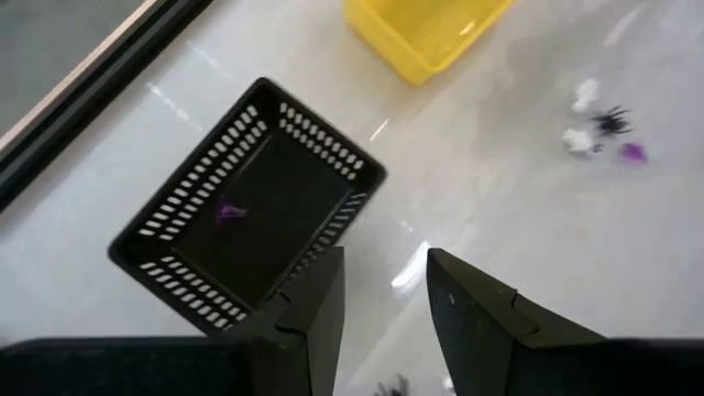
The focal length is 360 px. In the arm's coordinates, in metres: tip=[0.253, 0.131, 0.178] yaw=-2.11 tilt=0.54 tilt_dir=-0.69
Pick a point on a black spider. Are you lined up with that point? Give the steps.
Black spider: pixel (612, 122)
Where the gripper would land: (348, 268)
Gap right in the picture ≈ 0.244 m
Gap up in the picture ≈ 0.131 m
Picture right, in the arm's axes = (cos(yaw), sin(yaw)) = (cos(-2.11), sin(-2.11)) = (-0.513, -0.858)
Picture up, in the arm's axes = (-sin(yaw), cos(yaw)) = (0.858, -0.513)
Move = gap right * picture right + gap up * picture up = 0.244 * (-0.513, -0.858) + 0.131 * (0.858, -0.513) = (-0.013, -0.277) m
Target = tip + move = (0.253, 0.131) + (-0.013, -0.277) = (0.240, -0.146) m
Distance to move = sqrt((-0.013)^2 + (-0.277)^2) = 0.277 m
Lined up (within 0.02 m)? 0.277 >= 0.02, so no
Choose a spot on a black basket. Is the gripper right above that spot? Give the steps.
Black basket: pixel (257, 204)
Where the gripper would land: (348, 268)
Gap right in the picture ≈ -0.072 m
Gap up in the picture ≈ 0.051 m
Picture right, in the arm's axes = (cos(yaw), sin(yaw)) = (cos(-2.11), sin(-2.11)) = (-0.513, -0.858)
Picture up, in the arm's axes = (-sin(yaw), cos(yaw)) = (0.858, -0.513)
Move = gap right * picture right + gap up * picture up = -0.072 * (-0.513, -0.858) + 0.051 * (0.858, -0.513) = (0.081, 0.036) m
Target = tip + move = (0.253, 0.131) + (0.081, 0.036) = (0.334, 0.167) m
Distance to move = sqrt(0.081^2 + 0.036^2) = 0.089 m
Lined up (within 0.02 m)? 0.089 >= 0.02, so no
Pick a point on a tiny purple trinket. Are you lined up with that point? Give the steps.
Tiny purple trinket: pixel (631, 150)
Where the gripper would land: (348, 268)
Gap right in the picture ≈ 0.260 m
Gap up in the picture ≈ 0.104 m
Picture right, in the arm's axes = (cos(yaw), sin(yaw)) = (cos(-2.11), sin(-2.11)) = (-0.513, -0.858)
Picture up, in the arm's axes = (-sin(yaw), cos(yaw)) = (0.858, -0.513)
Move = gap right * picture right + gap up * picture up = 0.260 * (-0.513, -0.858) + 0.104 * (0.858, -0.513) = (-0.044, -0.276) m
Target = tip + move = (0.253, 0.131) + (-0.044, -0.276) = (0.209, -0.145) m
Distance to move = sqrt((-0.044)^2 + (-0.276)^2) = 0.279 m
Lined up (within 0.02 m)? 0.279 >= 0.02, so no
